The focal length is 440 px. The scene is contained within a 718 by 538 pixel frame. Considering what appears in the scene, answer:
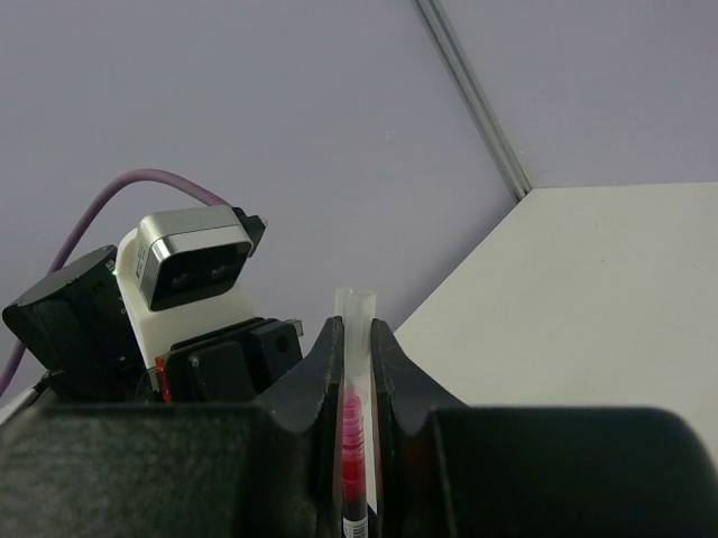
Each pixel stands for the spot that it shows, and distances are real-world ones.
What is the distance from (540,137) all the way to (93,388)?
0.804 metres

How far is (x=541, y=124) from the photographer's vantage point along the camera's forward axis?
784 millimetres

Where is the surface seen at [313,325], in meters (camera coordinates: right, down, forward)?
(-0.087, 0.090, 0.766)

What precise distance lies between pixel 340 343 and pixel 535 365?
50.5 centimetres

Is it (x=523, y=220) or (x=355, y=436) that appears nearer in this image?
(x=355, y=436)

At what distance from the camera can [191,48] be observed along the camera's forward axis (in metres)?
0.617

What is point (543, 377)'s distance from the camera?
1.769ft

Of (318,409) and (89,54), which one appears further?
(89,54)

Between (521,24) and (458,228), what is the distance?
367 millimetres

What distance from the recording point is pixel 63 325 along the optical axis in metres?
0.224

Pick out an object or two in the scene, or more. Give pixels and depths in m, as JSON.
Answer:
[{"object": "whitish pen cap", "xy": [355, 305], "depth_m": 0.151}]

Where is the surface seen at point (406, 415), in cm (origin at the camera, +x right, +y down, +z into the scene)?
(0.7, 2.3, 7.2)

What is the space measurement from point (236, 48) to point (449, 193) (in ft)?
1.487

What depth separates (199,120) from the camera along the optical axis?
0.634m

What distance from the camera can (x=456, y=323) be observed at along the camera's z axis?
720 millimetres

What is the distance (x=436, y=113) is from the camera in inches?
32.43

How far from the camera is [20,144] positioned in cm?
54.2

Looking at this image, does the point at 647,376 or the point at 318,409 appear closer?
the point at 318,409
